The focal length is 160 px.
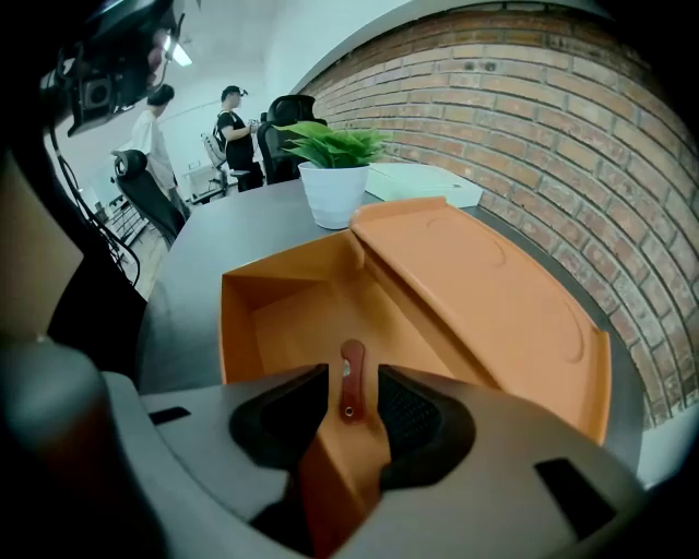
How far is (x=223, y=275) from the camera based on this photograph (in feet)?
0.388

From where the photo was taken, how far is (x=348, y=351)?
137 mm

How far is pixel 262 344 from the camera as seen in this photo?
14.0 centimetres

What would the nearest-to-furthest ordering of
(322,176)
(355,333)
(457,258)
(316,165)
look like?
(457,258) < (355,333) < (322,176) < (316,165)

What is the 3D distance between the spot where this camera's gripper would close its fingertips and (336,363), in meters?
0.032

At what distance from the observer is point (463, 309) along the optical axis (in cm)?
9.5

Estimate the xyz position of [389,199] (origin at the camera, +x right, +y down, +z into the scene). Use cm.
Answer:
(9.3, -19.4, 36.6)

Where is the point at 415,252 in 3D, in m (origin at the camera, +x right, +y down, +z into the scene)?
(0.053, -0.022, 0.128)

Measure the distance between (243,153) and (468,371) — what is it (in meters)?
1.785

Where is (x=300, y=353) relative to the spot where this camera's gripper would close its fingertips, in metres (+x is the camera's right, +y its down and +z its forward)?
(-0.037, 0.012, 0.031)

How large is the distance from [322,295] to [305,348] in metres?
0.060

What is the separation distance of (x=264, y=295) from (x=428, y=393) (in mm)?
159

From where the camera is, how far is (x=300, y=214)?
32.4 centimetres

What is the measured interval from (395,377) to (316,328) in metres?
0.091

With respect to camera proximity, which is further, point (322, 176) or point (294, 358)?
point (322, 176)

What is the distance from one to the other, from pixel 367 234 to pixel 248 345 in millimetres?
139

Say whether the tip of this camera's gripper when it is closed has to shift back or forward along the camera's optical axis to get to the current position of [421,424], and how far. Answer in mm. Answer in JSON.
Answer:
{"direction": "back", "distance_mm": 48}

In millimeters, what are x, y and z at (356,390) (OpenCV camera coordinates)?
(5, 87, 116)

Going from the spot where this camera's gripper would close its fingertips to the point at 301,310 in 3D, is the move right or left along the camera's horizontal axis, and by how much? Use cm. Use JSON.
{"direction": "left", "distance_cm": 4.3}

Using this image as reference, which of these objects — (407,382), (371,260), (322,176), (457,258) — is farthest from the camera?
(322,176)

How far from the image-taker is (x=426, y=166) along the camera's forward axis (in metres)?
0.491

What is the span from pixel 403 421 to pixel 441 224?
17.5 centimetres

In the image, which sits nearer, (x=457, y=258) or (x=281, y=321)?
(x=457, y=258)

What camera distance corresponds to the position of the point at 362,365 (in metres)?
0.130

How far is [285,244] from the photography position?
9.91 inches

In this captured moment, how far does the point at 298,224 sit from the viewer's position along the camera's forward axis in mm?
296

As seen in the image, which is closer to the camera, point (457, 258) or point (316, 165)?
point (457, 258)
